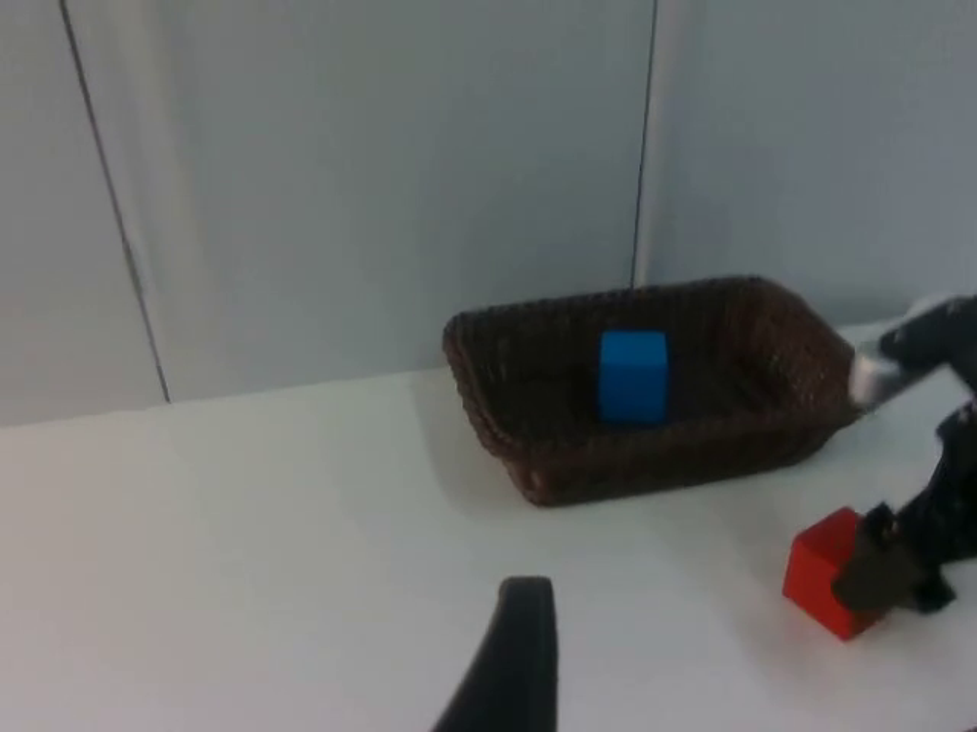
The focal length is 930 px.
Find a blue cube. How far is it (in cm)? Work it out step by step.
Position in the image: (632, 380)
Endpoints: (633, 331), (633, 421)
Span in pixels = 421 - 331 = 90 px
Real span: about 6.8 cm
Depth = focal length * real span / span in pixels = 930 * 6.8 / 90 = 70.3 cm
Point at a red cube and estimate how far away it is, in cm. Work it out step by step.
Position in the image: (822, 548)
Endpoints: (815, 525), (838, 637)
Span in pixels = sqrt((838 - 815)^2 + (637 - 525)^2) = 114 px
Real span: about 6.7 cm
Depth = focal length * real span / span in pixels = 930 * 6.7 / 114 = 54.7 cm
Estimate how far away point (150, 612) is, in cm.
58.7
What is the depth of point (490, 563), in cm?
61.9
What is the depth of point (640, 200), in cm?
76.3
